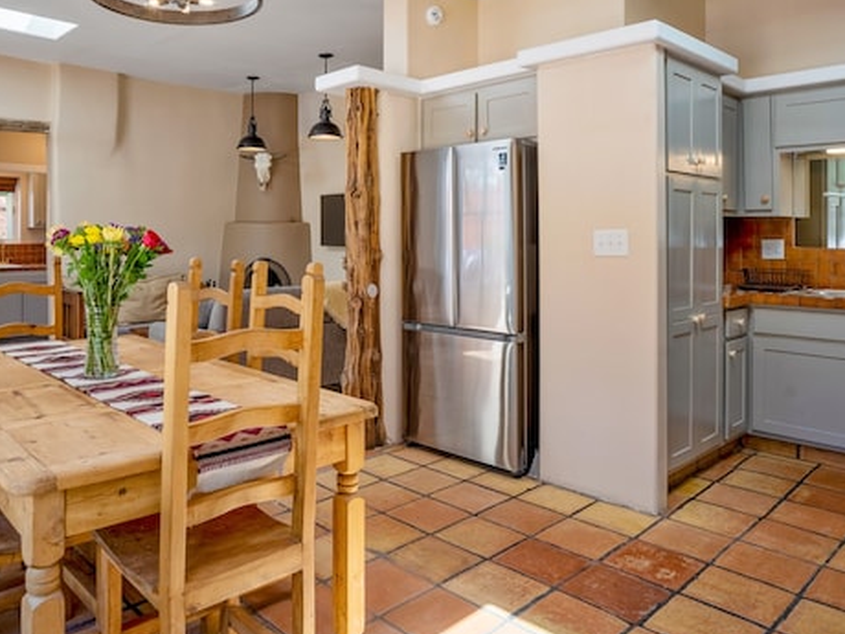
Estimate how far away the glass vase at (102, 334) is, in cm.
214.6
